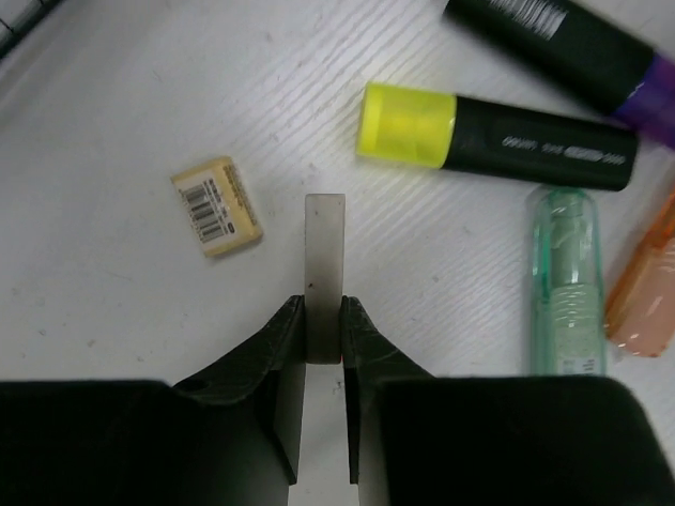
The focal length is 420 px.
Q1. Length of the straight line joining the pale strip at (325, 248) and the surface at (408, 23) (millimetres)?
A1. 95 millimetres

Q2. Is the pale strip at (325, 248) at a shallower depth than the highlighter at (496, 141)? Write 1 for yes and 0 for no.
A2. 1

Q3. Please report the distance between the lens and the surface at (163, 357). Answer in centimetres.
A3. 17.4 centimetres

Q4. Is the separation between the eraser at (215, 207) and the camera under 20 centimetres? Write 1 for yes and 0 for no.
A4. 1

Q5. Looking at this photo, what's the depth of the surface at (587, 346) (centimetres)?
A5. 16.3 centimetres

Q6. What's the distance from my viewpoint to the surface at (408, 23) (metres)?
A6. 0.158 metres

